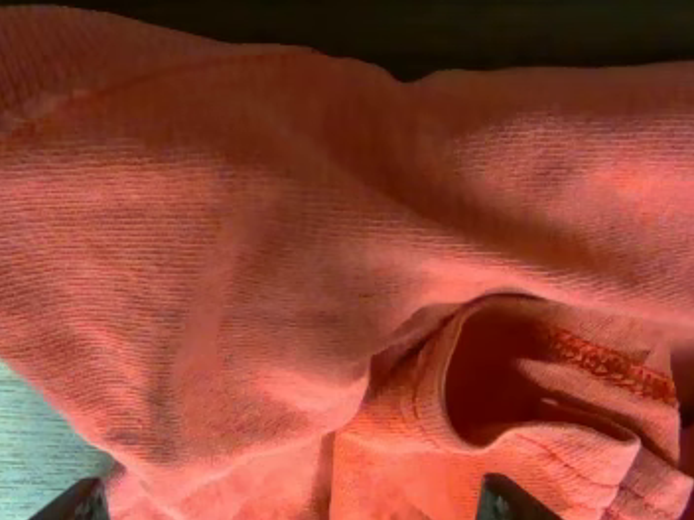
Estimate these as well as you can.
The collar near (x=533, y=373) has a depth from the camera of 134 mm.
The camera depth at the spot at pixel (x=178, y=69) is 97 mm.
The distance between the lens and the spot at pixel (x=135, y=292) is 102 mm.
By my estimate, the spot at pixel (x=284, y=178) is 99 mm from the camera.
